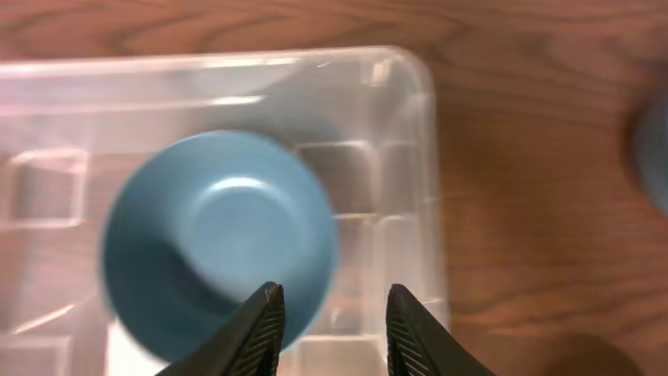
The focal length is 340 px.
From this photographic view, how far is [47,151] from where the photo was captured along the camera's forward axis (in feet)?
1.064

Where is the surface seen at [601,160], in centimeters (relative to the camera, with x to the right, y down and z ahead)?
(24.6, -2.4, 30.5)

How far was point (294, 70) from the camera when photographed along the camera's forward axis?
7.84 inches

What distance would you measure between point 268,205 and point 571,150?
0.281 metres

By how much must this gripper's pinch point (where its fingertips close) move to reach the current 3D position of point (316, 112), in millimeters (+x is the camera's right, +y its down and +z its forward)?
(-11, -92, 165)

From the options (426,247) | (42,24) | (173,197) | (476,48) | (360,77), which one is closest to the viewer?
(360,77)

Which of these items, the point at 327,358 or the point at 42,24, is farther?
the point at 42,24

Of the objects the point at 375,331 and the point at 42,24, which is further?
the point at 42,24

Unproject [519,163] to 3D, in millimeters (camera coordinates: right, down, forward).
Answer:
(172, -21, 308)

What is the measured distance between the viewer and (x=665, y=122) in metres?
0.307

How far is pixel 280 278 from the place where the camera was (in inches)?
11.62

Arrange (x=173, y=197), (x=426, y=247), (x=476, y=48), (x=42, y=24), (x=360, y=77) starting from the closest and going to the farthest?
(x=360, y=77) < (x=173, y=197) < (x=426, y=247) < (x=476, y=48) < (x=42, y=24)

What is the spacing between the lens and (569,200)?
30.1cm

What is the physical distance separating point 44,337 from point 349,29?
403 mm

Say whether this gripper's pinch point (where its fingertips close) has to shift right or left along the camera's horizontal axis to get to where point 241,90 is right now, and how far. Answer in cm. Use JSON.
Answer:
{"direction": "left", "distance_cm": 5.9}

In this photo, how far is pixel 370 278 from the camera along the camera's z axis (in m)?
0.296

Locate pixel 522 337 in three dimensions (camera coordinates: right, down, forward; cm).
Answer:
(16.2, 12.8, 28.5)

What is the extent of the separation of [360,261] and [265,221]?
9.1 centimetres

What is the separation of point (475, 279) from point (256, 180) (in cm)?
21.2

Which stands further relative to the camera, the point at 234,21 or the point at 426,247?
the point at 234,21

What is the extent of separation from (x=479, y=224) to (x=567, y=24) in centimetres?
21.7

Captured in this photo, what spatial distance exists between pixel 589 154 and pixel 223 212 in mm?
337

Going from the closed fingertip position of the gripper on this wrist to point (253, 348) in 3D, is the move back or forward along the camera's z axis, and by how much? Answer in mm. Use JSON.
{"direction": "back", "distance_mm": 21}

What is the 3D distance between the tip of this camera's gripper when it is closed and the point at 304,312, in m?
0.157

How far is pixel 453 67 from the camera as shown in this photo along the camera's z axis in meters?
0.326

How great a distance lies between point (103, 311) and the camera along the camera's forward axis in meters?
0.302

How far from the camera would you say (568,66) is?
321mm
